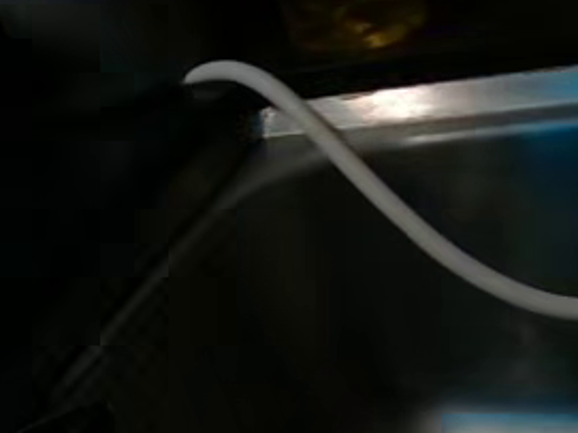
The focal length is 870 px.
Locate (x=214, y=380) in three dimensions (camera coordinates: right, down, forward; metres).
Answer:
(-0.034, 0.075, 0.389)

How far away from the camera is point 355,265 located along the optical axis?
42.9cm

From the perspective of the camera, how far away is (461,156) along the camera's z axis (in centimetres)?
40.1

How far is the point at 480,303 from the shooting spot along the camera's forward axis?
16.67 inches

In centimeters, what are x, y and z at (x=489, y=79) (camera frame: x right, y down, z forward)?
(9.2, -6.2, 40.4)

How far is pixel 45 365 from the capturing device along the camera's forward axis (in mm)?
318

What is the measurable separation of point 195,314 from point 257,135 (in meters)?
0.12

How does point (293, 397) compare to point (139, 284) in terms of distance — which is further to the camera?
point (293, 397)

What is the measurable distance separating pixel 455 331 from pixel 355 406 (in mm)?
69

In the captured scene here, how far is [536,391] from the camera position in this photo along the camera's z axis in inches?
17.46

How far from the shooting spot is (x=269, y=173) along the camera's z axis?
1.403ft

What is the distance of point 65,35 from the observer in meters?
0.47

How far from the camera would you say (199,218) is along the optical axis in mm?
405

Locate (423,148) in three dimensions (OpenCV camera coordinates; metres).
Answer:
(0.062, -0.031, 0.407)

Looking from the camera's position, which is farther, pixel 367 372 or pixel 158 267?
pixel 367 372

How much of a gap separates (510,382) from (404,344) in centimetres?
6.0

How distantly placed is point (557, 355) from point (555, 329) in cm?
1.7

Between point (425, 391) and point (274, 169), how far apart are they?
0.15 metres

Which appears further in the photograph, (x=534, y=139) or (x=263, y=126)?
(x=263, y=126)

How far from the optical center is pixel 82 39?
0.47m

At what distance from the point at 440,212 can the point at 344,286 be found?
0.06 m
